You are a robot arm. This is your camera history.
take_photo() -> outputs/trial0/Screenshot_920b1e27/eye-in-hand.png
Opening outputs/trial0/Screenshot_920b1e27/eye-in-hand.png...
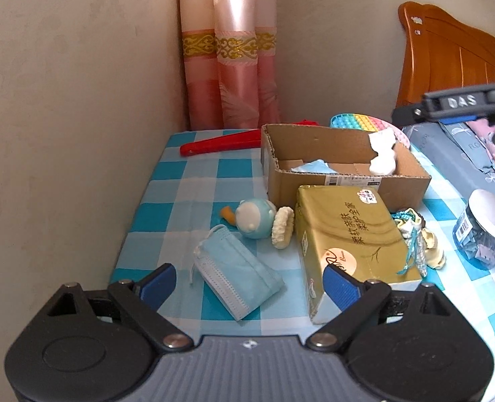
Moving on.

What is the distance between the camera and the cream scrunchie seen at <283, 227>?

Approx. 25.7 cm

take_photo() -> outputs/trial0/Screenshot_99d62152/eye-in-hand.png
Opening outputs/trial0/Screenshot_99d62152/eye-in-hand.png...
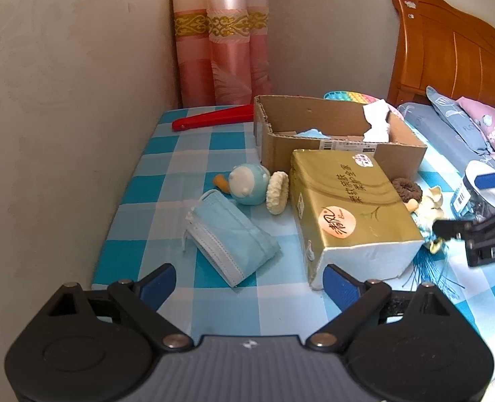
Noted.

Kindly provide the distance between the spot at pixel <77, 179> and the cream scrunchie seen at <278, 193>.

Approx. 20.1 cm

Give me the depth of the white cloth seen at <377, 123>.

Approx. 33.8 cm

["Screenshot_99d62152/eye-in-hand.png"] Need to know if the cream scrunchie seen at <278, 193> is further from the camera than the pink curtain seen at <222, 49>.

No

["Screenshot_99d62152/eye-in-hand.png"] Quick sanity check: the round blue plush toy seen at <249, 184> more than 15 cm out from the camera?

Yes

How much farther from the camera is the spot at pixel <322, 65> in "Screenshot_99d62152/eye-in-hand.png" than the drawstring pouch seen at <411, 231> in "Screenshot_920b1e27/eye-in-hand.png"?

82.8 cm

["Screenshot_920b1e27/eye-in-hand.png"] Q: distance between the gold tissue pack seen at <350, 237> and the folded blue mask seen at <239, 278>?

Approx. 10.5 cm

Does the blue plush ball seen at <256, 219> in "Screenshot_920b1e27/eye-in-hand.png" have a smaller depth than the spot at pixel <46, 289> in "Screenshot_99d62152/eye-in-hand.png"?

No

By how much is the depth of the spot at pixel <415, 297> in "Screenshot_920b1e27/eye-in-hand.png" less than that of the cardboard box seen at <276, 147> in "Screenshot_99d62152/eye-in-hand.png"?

19.4 cm

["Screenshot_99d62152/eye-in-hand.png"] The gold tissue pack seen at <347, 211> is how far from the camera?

Approx. 19.0 cm

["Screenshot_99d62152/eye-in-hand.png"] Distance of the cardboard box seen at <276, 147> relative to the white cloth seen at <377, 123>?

Approx. 19.4 cm

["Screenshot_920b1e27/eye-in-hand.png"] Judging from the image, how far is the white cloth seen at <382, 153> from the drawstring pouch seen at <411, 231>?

Approx. 17.9 cm

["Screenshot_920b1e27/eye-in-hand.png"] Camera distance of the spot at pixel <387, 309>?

Approx. 8.2 cm

